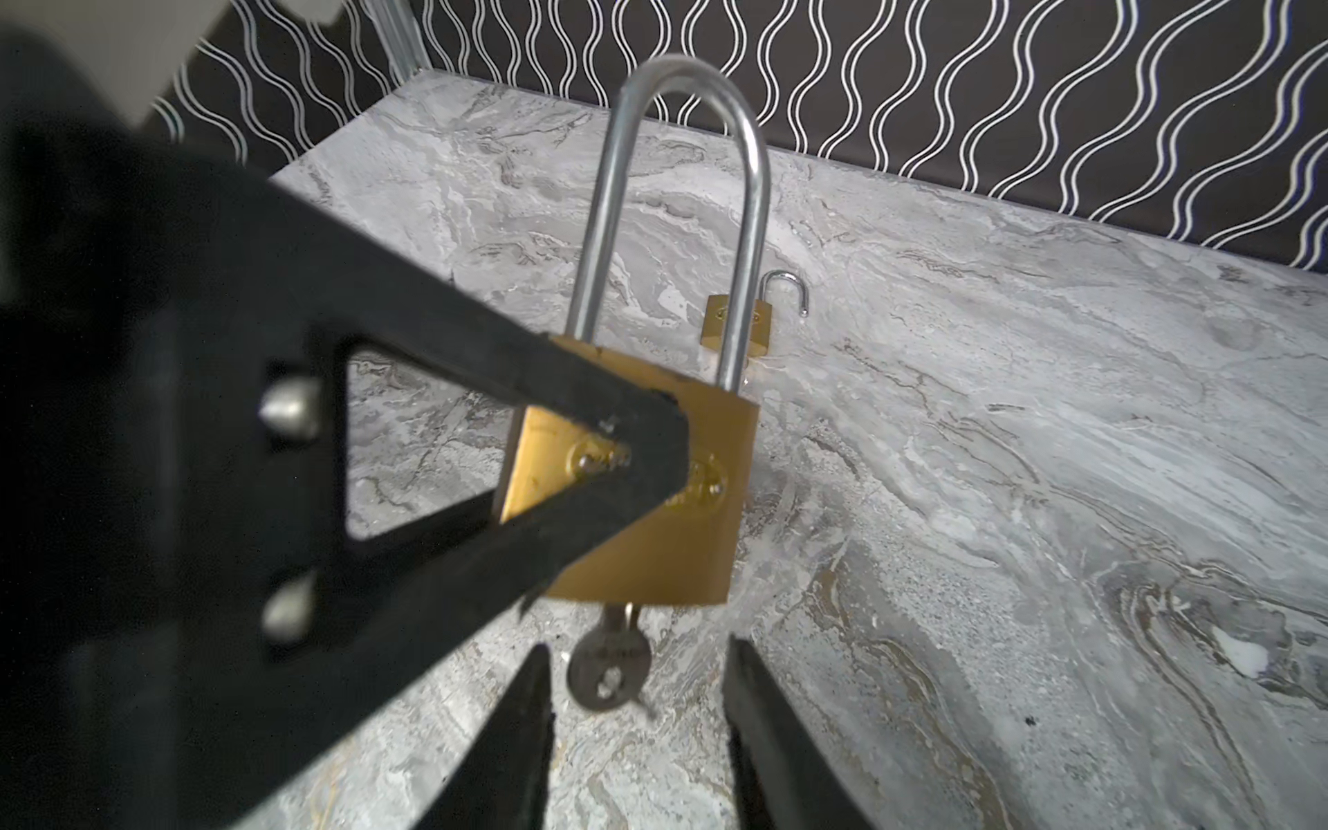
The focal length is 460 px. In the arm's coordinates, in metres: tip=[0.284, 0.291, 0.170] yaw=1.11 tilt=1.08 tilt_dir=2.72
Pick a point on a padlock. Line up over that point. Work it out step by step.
Padlock: at (668, 547)
Where the gripper would land: (636, 671)
Offset right in the picture ≈ 0.008 m
Offset up in the picture ≈ 0.020 m
Picture right, in the arm's axes = (cos(yaw), sin(yaw)) = (cos(1.11), sin(1.11)) = (0.445, 0.896)
Picture up, in the arm's axes = (-sin(yaw), cos(yaw)) = (-0.896, 0.445)
Move = offset right × picture right + offset up × picture up = 0.008 × (0.445, 0.896) + 0.020 × (-0.896, 0.445) = (-0.014, 0.016) m
Goal = tip + move = (0.284, 0.291) + (-0.014, 0.016) = (0.270, 0.307) m
Distance to move = √((-0.014)² + 0.016²) = 0.021 m
Lined up before the move (within 0.02 m)? 0.021 ≥ 0.02, so no
